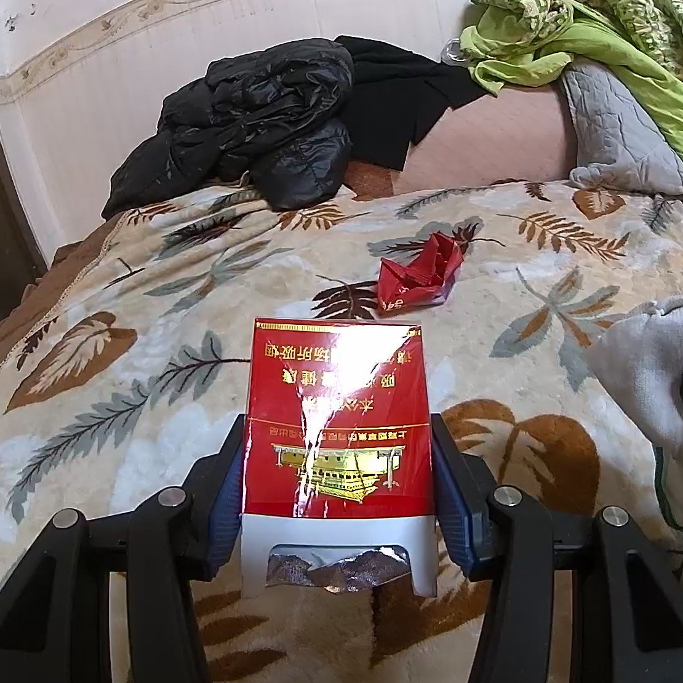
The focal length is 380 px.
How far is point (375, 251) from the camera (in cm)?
42.4
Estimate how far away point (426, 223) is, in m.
0.47
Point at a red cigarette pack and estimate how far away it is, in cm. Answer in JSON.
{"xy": [336, 414], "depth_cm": 10.6}
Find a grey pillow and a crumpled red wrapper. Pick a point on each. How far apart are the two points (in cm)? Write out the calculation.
Grey pillow: at (619, 131), depth ≈ 47.1 cm
Crumpled red wrapper: at (419, 275), depth ≈ 31.5 cm
Difference across the image ≈ 52.8 cm
Depth difference = 47.1 - 31.5 = 15.6 cm
Total distance = √(difference across the image² + depth difference²) = √(52.8² + 15.6²) = 55.1 cm
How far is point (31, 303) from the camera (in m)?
0.45
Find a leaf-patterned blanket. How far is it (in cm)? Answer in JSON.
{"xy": [127, 309], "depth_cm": 37.9}
